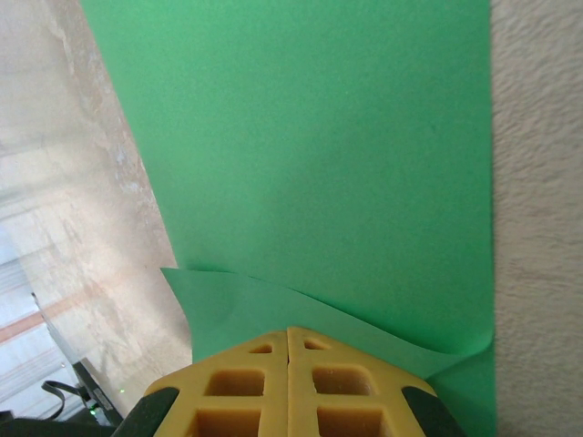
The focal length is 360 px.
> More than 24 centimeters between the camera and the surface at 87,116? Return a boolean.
False
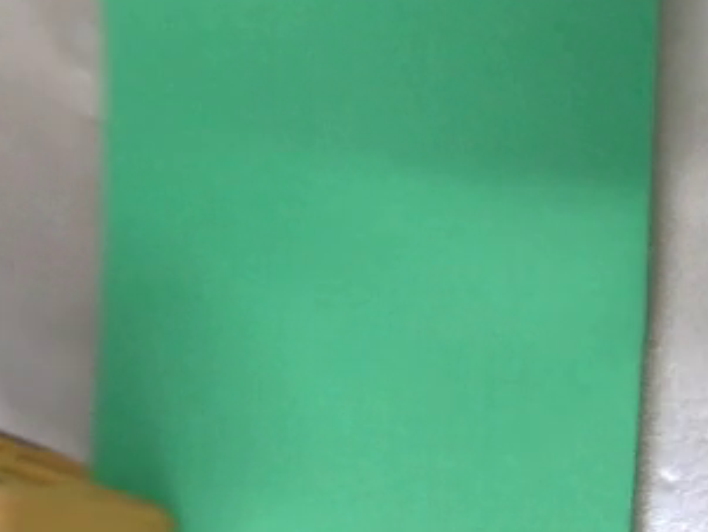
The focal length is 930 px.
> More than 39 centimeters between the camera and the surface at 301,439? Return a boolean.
False
